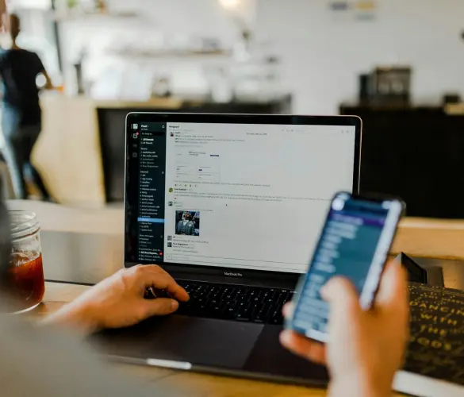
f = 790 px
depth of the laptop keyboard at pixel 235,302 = 93.6cm
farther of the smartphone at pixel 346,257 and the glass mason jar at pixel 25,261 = the glass mason jar
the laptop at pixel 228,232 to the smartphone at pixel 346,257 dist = 26.6cm
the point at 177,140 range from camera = 99.6cm
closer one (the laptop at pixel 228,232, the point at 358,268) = the point at 358,268
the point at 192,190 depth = 99.2cm
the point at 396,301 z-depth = 68.1cm
